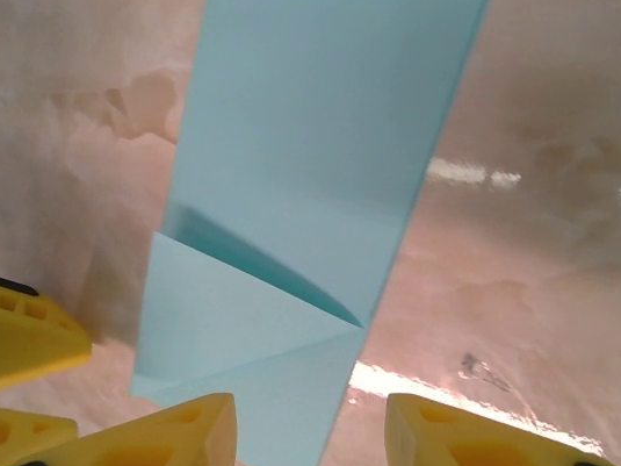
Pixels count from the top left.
The sheet at (309, 167) and the spot at pixel (517, 159) differ in depth, and the closer of them is the spot at pixel (517, 159).
Measured from the camera, the closer of the spot at pixel (568, 65) and the spot at pixel (397, 287) is the spot at pixel (568, 65).
The estimated distance from the sheet at (309, 167) to the spot at pixel (452, 288) is 62mm.
From the viewpoint of this photo, the spot at pixel (597, 422) is 129mm away.
